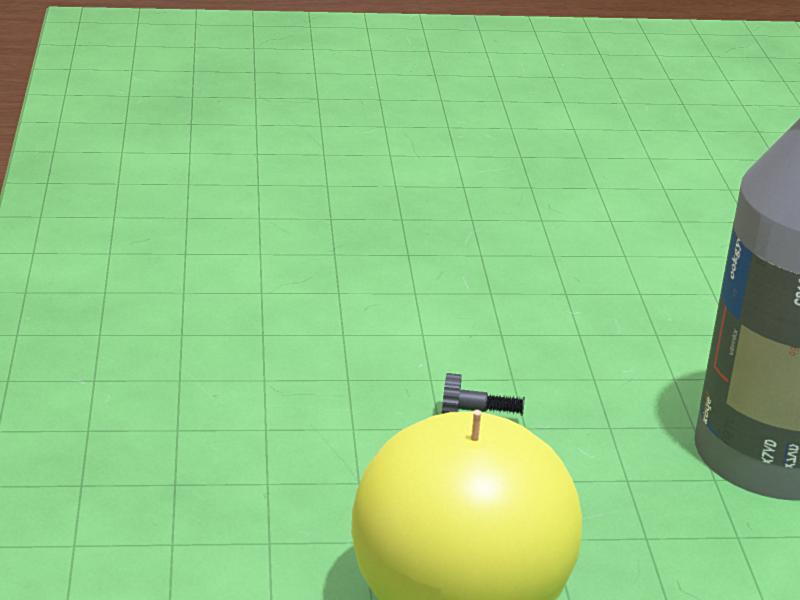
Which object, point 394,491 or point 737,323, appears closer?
point 394,491

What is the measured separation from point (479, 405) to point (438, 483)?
0.13 metres

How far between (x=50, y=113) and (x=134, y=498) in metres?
0.32

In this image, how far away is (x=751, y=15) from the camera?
2.95 metres

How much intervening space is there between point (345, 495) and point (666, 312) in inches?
7.57

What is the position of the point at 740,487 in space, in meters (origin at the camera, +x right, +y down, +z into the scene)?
(0.126, 0.069, 0.616)

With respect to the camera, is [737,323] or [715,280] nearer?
[737,323]

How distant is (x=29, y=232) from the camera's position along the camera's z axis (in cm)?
74.8

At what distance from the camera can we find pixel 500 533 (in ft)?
1.64

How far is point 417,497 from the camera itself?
0.51 meters

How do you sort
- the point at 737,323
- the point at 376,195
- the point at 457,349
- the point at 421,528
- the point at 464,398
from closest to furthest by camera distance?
the point at 421,528
the point at 737,323
the point at 464,398
the point at 457,349
the point at 376,195

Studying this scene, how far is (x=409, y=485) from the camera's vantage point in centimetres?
50.8

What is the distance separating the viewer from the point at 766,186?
0.57m

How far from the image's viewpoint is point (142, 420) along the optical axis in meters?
0.63

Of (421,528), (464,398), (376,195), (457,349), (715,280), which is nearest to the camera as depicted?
(421,528)

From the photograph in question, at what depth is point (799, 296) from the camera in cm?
56.9

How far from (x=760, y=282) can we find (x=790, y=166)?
0.04 m

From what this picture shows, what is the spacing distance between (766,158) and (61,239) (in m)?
0.33

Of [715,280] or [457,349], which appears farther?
[715,280]

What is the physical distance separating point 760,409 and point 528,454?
0.12 meters

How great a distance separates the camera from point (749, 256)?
0.58m

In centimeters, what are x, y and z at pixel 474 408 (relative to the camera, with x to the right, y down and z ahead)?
(2.8, 4.1, 63.5)

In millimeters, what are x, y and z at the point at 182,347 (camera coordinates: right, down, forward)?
(-88, 19, 675)
